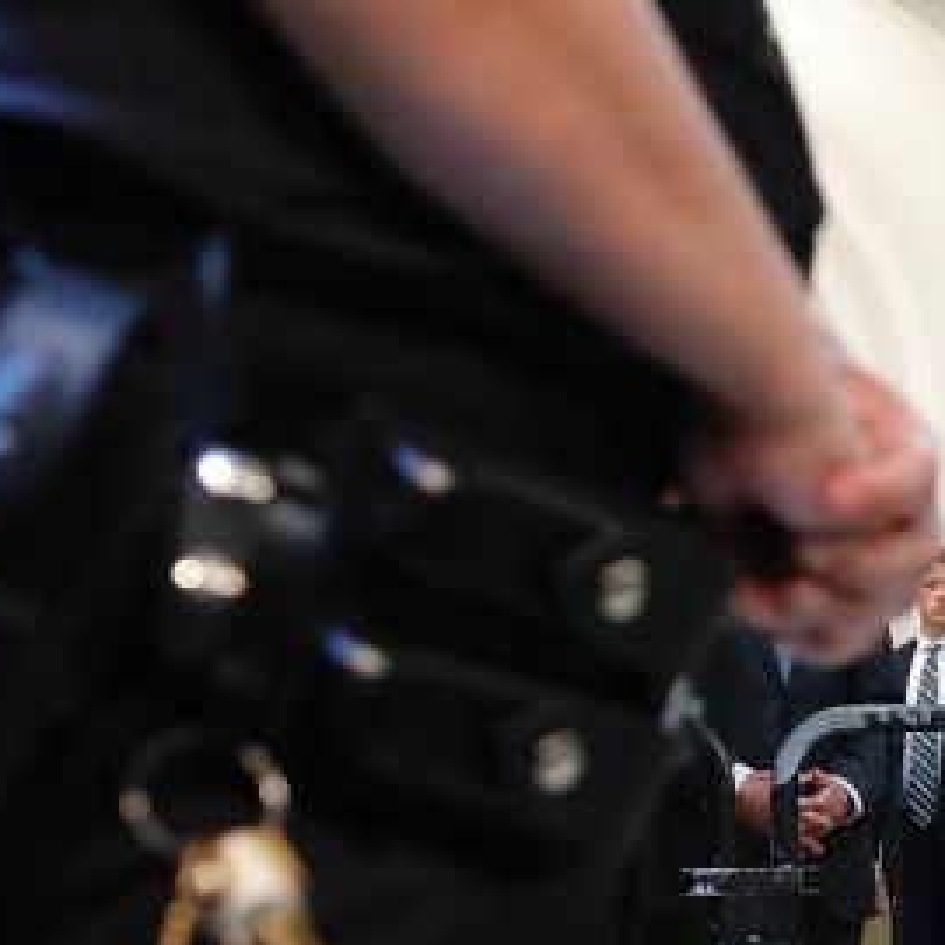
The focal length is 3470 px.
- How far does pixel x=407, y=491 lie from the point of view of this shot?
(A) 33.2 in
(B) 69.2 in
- A
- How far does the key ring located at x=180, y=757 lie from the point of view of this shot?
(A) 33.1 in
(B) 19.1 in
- A
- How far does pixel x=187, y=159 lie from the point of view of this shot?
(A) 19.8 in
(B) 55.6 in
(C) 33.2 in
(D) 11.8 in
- C
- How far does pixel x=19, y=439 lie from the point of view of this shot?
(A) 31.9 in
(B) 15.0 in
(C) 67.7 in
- A
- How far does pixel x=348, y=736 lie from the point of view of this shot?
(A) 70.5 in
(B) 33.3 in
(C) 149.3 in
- B
